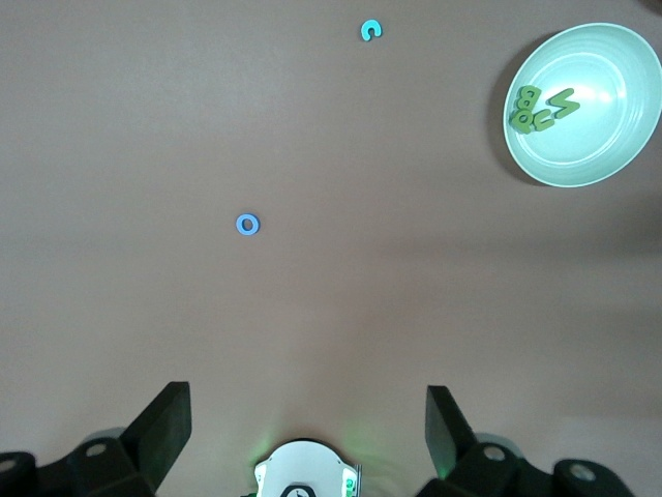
Operator: camera to the spot at pixel <148, 252> distance pls
Robot: Roughly 24 inches.
Operator: Which has more distance from the camera: the spot at pixel <441, 256> or the spot at pixel <206, 445>?
Robot: The spot at pixel <206, 445>.
Operator: What's the distance to the spot at pixel <59, 61> from the camera position?
Robot: Roughly 21 inches.
Operator: Give an estimate of the distance between the spot at pixel <268, 170> and the spot at pixel <338, 162>.
Robot: Roughly 4 inches.
Operator: Estimate how far from the lens the spot at pixel <602, 64> is.
Robot: Roughly 20 inches.
Operator: If you measured straight from the spot at pixel <59, 61> to the spot at pixel <602, 64> with a ruler, what would you get?
Robot: Roughly 28 inches.
Operator: In this picture, how far from the camera is the spot at pixel <268, 170>?
Robot: Roughly 23 inches.
Operator: what depth is the spot at pixel <338, 162> at
Robot: Roughly 22 inches.
